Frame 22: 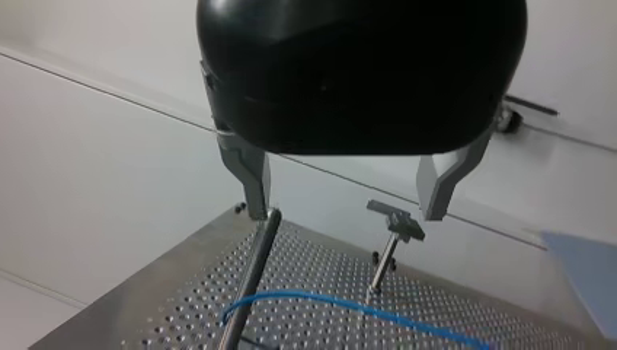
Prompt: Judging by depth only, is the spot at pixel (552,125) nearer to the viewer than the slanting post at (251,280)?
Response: No

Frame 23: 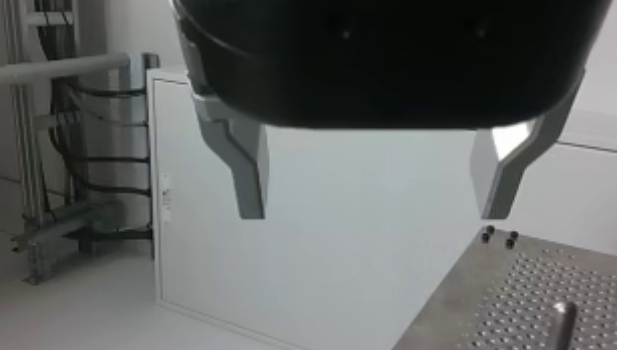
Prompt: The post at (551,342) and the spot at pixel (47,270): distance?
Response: 1.91 m

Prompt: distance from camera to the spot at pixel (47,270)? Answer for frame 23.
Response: 1.95 m

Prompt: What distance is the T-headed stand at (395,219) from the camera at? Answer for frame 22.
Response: 0.54 m

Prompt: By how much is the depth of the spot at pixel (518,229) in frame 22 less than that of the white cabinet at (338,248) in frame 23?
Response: 0.27 m

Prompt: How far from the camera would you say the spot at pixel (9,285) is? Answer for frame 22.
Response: 1.37 m

